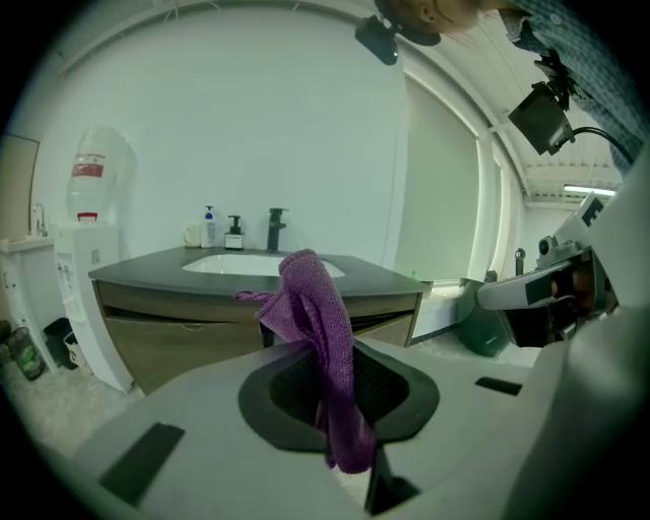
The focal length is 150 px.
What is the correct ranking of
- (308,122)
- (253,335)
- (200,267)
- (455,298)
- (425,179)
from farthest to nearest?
(455,298) > (425,179) > (308,122) > (200,267) > (253,335)

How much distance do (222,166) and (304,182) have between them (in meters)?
0.378

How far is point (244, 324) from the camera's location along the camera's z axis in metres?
0.232

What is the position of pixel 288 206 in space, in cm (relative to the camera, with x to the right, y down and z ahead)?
(-18.4, -24.5, 66.4)

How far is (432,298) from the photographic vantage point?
3.793 feet

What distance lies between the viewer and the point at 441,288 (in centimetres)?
144.5

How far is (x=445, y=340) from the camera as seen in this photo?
125.7 cm

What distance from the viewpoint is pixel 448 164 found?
3.608 ft

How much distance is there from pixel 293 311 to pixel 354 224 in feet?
2.439

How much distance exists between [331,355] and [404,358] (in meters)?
0.041

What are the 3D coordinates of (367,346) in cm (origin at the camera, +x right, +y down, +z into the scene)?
(2.3, 5.2, 8.3)

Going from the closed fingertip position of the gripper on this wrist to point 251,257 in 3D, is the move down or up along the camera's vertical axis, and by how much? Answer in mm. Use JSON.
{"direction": "up", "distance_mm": 64}

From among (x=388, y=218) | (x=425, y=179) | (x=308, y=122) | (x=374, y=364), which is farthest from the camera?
(x=425, y=179)

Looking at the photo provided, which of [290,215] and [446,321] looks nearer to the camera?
[290,215]

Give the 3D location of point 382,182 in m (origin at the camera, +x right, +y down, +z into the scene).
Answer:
(0.301, -0.444, 0.791)

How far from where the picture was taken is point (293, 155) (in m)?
0.621

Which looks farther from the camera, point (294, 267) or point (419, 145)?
point (419, 145)

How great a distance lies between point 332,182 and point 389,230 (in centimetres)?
42.6

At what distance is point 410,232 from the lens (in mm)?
1066

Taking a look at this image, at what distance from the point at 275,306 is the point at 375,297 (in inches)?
10.08

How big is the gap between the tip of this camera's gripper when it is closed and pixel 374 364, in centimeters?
4.3

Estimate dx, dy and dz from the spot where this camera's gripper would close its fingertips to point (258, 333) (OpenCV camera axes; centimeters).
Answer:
(-13.5, 7.9, 13.6)

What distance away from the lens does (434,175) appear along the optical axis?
105.0cm

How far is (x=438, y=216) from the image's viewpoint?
1.153 m

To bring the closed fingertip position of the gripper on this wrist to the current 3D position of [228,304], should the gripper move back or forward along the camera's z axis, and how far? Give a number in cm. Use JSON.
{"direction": "forward", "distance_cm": 10.5}

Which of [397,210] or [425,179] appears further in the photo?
[425,179]

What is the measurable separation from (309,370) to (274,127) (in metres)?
0.877
